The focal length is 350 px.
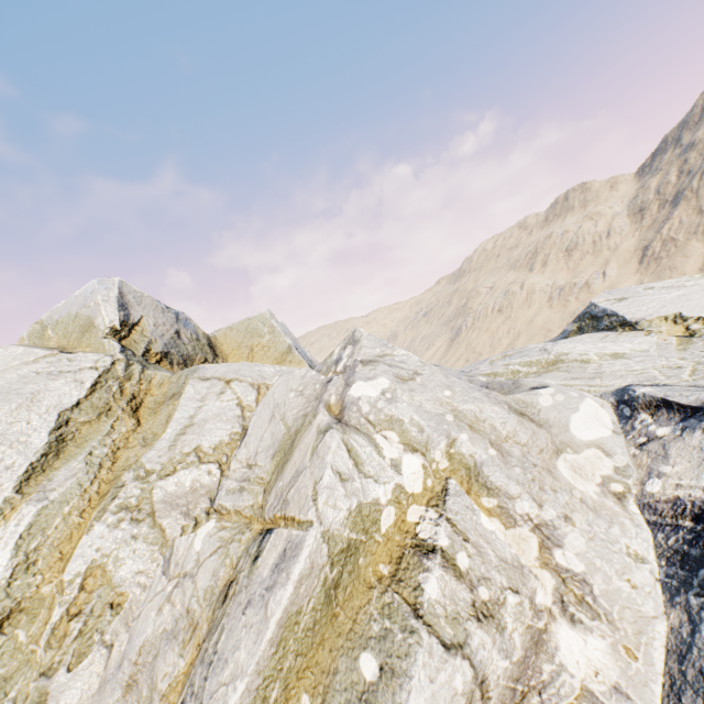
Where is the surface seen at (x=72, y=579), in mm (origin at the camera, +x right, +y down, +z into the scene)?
(-5462, 4431, 6867)

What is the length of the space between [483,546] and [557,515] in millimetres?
955

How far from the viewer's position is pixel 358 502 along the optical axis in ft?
14.9

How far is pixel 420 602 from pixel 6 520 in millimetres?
8512

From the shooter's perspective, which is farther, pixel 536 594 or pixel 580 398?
pixel 580 398

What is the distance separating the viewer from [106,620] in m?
6.55

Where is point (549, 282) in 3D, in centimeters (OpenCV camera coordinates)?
(3986, -1410, 7106)

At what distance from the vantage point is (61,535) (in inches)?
297

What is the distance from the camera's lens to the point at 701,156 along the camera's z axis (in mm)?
56406

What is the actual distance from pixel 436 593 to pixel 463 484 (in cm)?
141

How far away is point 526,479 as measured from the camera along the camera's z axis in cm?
458

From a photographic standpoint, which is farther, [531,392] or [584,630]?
[531,392]

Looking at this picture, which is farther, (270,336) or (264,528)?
(270,336)

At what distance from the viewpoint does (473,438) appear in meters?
5.19

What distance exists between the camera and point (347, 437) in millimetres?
5340

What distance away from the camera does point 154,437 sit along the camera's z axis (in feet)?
31.7

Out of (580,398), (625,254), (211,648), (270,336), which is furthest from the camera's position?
(625,254)

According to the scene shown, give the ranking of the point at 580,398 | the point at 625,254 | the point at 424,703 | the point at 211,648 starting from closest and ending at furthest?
the point at 424,703, the point at 211,648, the point at 580,398, the point at 625,254

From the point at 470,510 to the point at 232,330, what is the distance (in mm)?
14218

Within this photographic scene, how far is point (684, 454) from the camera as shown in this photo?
4707mm

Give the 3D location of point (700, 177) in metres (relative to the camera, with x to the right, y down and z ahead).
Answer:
(51.99, -26.03, 52.56)

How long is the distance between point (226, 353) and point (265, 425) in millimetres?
9974

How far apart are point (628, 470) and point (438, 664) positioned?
324cm
